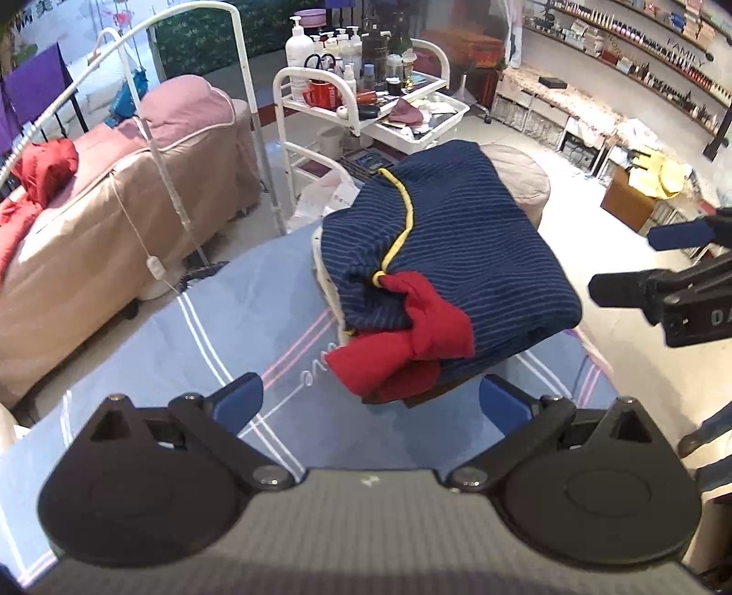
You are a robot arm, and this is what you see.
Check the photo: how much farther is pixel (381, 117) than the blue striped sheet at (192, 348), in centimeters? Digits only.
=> 38.3
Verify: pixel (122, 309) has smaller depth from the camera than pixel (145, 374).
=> Nope
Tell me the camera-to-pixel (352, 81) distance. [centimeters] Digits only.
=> 80.3
